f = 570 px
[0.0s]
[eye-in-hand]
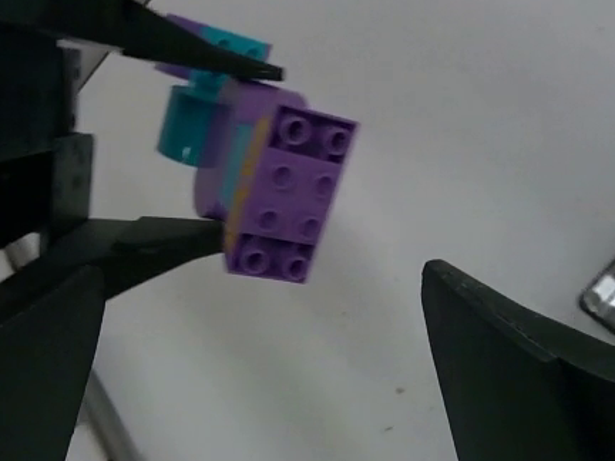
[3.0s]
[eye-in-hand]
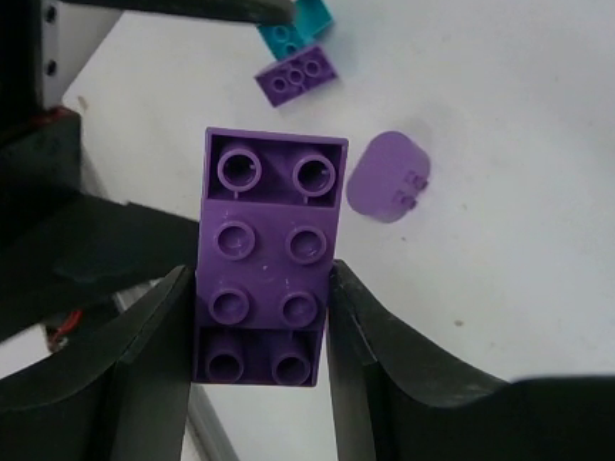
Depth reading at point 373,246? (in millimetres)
419
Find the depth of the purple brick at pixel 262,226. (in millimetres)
127
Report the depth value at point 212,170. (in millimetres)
126
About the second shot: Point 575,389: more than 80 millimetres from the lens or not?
No.
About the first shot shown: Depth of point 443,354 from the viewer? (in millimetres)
131
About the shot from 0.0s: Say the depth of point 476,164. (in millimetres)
419
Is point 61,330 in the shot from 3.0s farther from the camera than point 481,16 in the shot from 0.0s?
Yes.
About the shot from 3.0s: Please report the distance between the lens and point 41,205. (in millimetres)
215
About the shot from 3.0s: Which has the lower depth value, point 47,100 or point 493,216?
point 47,100
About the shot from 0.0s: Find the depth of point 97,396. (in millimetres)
527
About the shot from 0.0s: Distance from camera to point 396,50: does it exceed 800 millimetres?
No.
